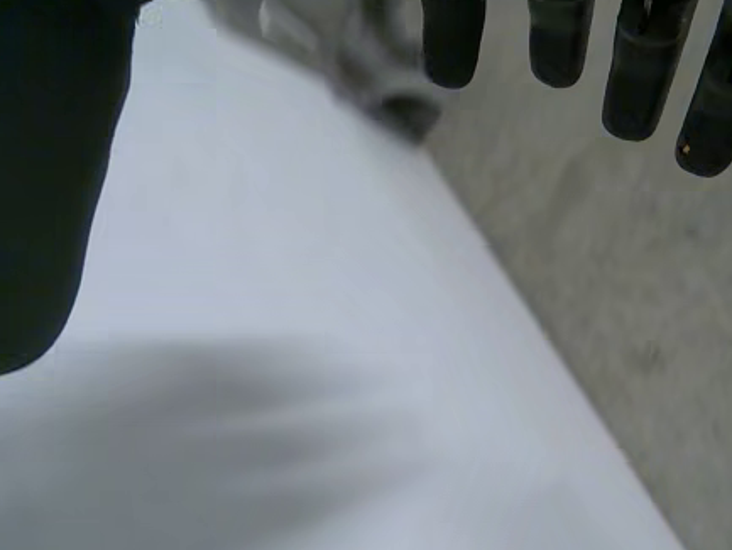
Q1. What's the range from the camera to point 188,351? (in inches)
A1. 10.1 in.

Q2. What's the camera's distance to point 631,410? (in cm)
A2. 60.9 cm.

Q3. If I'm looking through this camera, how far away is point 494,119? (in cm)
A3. 70.8 cm.

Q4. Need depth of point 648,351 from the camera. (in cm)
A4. 60.4 cm.

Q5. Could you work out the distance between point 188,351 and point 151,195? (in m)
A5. 0.083 m.

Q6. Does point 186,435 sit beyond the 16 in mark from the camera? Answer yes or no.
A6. No.

